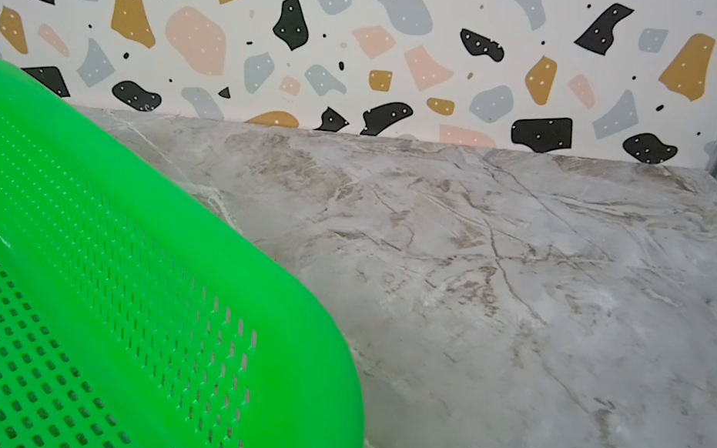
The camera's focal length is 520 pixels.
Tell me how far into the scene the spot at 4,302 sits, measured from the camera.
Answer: Depth: 28.0cm.
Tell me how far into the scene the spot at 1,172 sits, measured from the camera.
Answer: Depth: 30.6cm.
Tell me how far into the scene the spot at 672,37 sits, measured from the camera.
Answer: Depth: 42.3cm.
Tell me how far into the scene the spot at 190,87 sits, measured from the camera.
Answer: Depth: 49.1cm.
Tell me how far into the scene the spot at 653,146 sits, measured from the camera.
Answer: Depth: 47.3cm.
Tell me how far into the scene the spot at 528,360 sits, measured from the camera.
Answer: Depth: 28.3cm.
